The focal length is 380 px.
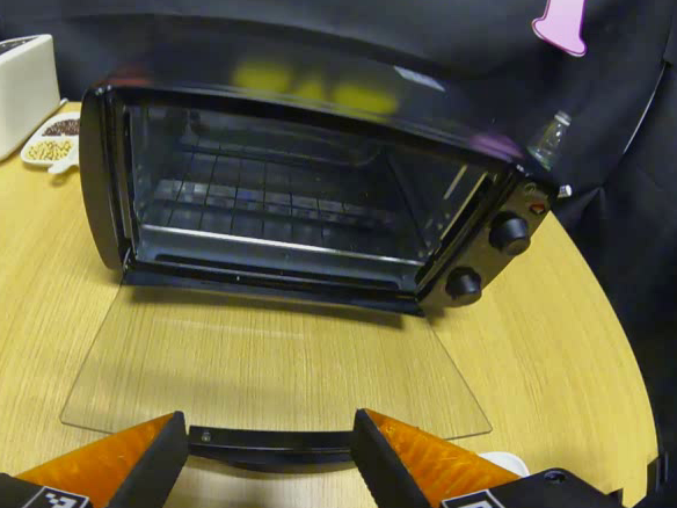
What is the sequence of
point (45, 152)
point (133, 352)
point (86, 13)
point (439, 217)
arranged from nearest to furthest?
point (133, 352), point (439, 217), point (45, 152), point (86, 13)

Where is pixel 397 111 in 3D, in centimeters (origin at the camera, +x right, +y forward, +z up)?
(4.0, 21.8, 10.1)

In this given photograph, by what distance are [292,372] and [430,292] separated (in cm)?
13.6

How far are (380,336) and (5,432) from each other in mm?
315

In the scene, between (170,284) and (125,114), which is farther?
(170,284)

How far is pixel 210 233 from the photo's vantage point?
0.885ft

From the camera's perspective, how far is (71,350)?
21.4 cm

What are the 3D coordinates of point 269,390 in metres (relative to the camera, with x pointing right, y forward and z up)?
(-0.047, 0.248, -0.112)

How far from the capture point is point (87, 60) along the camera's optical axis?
45.6 cm

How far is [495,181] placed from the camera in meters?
0.232

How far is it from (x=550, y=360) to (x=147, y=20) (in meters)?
0.796

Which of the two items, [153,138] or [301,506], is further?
[153,138]

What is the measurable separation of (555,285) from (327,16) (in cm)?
59.4

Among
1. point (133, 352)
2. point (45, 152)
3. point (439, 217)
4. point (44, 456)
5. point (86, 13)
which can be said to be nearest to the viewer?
point (44, 456)

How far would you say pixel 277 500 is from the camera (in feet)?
0.617

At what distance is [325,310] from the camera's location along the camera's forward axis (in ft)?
1.041

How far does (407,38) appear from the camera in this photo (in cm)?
56.0

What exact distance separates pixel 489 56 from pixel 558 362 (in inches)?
24.69

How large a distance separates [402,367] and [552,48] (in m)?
0.786

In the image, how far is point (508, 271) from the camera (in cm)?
43.8

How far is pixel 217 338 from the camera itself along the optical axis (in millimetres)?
266

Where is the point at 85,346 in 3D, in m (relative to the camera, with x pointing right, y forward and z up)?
(-0.186, 0.221, -0.078)

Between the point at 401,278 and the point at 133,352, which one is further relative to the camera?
the point at 401,278
